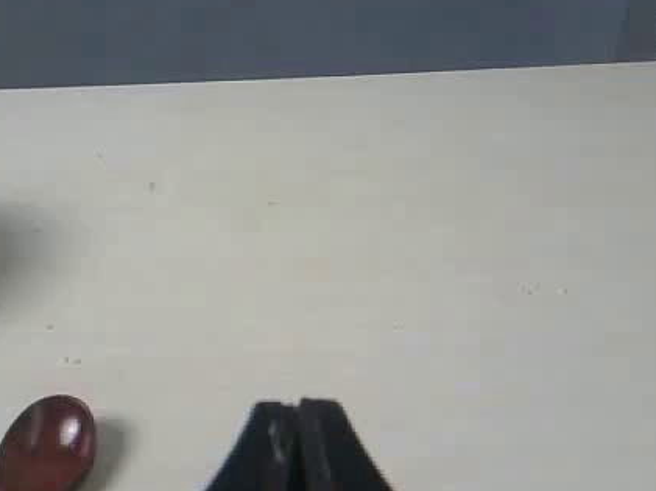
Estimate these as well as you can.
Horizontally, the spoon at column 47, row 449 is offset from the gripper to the left.
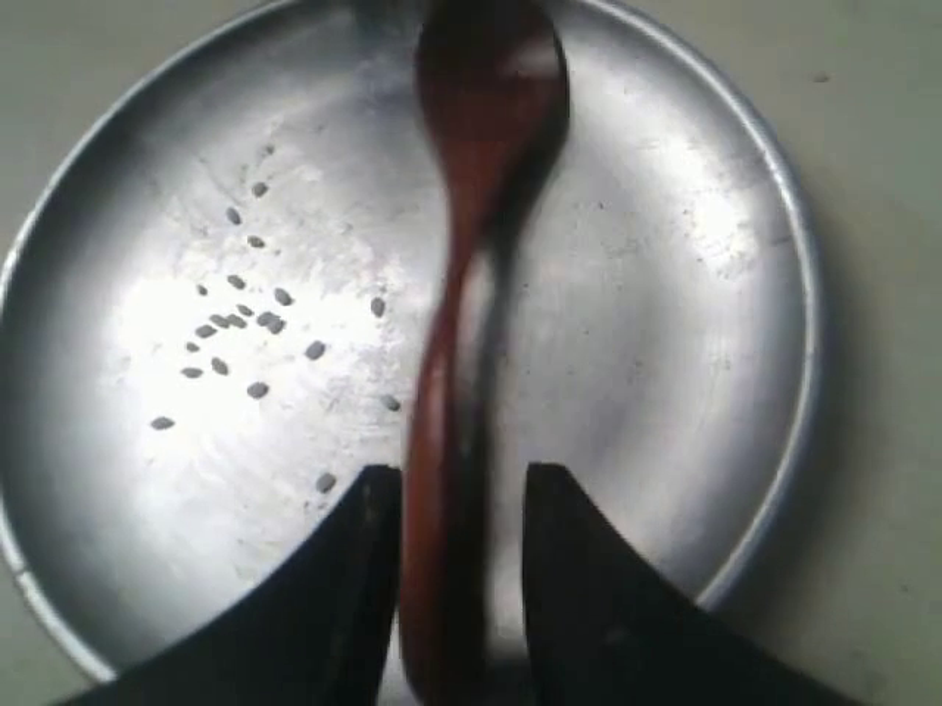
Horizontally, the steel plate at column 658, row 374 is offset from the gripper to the right.
